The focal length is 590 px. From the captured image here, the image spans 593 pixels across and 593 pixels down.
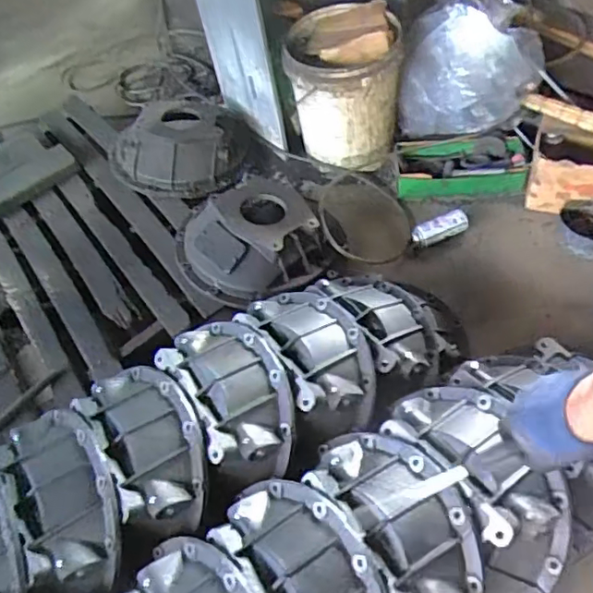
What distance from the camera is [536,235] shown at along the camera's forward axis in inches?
59.32

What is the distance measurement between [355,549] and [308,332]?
1.391 ft

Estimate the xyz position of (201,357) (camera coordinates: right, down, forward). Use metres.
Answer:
(-0.183, 0.117, 1.131)

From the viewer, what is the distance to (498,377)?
1.104 metres

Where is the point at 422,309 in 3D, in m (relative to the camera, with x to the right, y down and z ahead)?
(0.281, 0.030, 1.306)

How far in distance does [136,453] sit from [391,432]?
0.444 meters

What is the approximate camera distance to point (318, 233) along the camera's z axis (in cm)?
150.8

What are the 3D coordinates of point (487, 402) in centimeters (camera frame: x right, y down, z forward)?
(33.5, 18.6, 102.8)

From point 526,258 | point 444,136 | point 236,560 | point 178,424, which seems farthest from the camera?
point 444,136

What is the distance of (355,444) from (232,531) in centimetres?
24.7

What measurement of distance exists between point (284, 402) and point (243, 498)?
18.3 centimetres

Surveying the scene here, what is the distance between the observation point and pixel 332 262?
4.938 feet

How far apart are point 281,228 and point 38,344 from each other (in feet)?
2.234

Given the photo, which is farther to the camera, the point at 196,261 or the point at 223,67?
the point at 223,67

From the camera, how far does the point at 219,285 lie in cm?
145.2

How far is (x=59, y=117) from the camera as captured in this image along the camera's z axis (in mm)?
2098

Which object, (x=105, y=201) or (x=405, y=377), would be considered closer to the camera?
(x=405, y=377)

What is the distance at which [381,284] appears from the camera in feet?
4.383

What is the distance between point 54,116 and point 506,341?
67.58 inches

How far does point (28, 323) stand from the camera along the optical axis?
150.9 centimetres

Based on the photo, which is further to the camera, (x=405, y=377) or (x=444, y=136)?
(x=444, y=136)

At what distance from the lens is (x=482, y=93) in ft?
5.054

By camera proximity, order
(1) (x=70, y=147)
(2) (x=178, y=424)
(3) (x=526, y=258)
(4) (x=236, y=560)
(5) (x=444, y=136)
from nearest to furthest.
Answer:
(4) (x=236, y=560)
(2) (x=178, y=424)
(3) (x=526, y=258)
(5) (x=444, y=136)
(1) (x=70, y=147)
